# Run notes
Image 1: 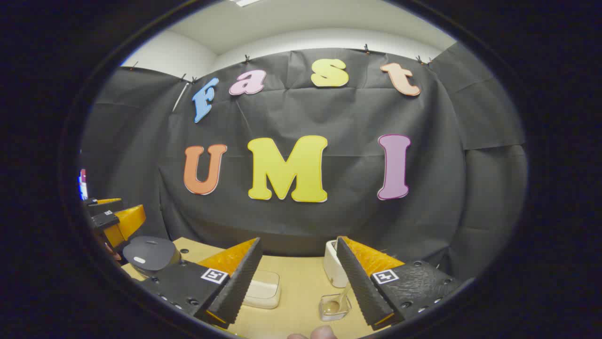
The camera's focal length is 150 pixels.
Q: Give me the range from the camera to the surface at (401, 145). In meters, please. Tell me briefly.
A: 0.527 m or so.
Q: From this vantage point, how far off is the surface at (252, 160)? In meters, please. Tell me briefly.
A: Close to 0.677 m.
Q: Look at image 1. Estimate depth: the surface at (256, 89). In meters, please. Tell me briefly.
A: The surface at (256, 89) sits about 0.687 m away.
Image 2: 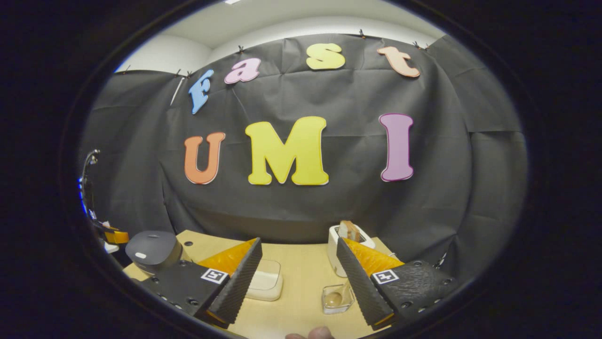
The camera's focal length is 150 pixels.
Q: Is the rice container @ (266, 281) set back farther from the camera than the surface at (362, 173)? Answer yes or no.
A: no
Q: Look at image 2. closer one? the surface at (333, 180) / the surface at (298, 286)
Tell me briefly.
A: The surface at (298, 286), by the look of it.
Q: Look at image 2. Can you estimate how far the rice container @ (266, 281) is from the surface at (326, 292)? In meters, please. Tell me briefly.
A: Around 0.208 m.
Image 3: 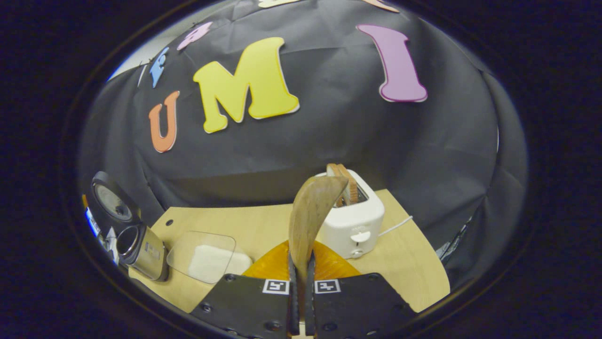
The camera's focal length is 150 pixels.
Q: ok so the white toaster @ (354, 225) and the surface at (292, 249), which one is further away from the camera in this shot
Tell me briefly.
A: The white toaster @ (354, 225) sits farther back.
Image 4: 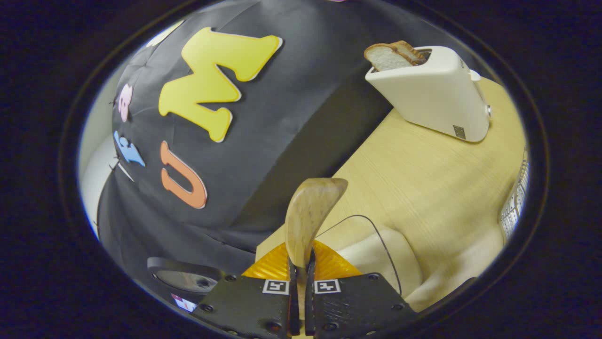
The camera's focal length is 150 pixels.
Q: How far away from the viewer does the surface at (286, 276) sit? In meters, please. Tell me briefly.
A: I'd estimate 0.080 m.
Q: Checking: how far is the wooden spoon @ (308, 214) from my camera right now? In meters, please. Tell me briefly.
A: It's about 0.091 m away.
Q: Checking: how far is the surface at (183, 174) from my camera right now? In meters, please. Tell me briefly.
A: Roughly 0.503 m.
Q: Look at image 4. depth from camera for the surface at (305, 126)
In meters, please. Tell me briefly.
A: Maybe 0.368 m.
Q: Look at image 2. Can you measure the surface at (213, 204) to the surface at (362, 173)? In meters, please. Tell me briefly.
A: Approximately 0.753 m.
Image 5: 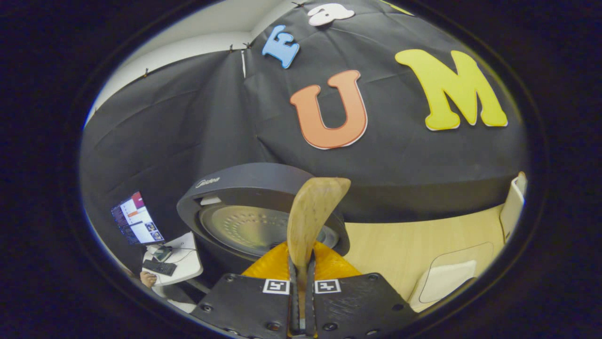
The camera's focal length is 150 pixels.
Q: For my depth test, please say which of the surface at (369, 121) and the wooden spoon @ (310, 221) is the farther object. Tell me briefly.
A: I think the surface at (369, 121).
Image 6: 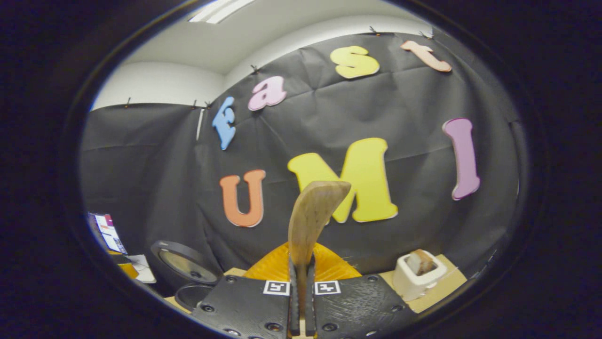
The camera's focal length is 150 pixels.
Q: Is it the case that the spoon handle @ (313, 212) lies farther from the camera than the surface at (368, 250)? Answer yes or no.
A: no
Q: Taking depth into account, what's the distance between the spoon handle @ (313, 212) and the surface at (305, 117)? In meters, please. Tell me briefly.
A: They're about 0.562 m apart.
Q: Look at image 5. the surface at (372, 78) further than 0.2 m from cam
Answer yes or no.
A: yes
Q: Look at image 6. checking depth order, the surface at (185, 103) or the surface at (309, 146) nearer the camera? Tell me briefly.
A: The surface at (309, 146), by the look of it.
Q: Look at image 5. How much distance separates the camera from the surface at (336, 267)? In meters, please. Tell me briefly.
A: Approximately 0.088 m.
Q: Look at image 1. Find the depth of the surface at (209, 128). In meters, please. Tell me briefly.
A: That's 0.739 m.
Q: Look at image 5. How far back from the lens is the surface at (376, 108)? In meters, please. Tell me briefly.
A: Approximately 0.403 m.
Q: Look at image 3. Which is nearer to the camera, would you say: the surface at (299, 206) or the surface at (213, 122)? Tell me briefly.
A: The surface at (299, 206) is nearer the lens.
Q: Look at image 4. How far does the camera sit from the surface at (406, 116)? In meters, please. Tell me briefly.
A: That's 0.259 m.
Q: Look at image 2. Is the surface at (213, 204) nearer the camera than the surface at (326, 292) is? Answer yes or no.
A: no
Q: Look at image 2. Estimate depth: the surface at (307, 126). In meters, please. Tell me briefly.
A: It's about 0.583 m away.
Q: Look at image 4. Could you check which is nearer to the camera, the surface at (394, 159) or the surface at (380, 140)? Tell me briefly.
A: The surface at (394, 159) is closest.
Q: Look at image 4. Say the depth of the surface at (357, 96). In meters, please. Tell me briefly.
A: Roughly 0.304 m from the viewpoint.
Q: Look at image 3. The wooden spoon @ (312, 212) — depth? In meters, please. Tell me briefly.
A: Around 0.092 m.
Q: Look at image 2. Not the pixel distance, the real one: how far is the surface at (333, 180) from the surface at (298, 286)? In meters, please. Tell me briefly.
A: Just about 0.468 m.
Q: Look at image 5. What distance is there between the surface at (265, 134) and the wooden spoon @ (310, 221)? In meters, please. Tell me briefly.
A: ~0.822 m
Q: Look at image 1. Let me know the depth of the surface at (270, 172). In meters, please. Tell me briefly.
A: Estimated at 0.658 m.
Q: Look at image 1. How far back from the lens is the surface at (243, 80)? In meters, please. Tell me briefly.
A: Estimated at 0.707 m.
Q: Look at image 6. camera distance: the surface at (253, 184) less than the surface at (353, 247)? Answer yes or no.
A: no
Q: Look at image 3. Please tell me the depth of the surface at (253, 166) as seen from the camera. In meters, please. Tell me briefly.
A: It's 0.492 m away.
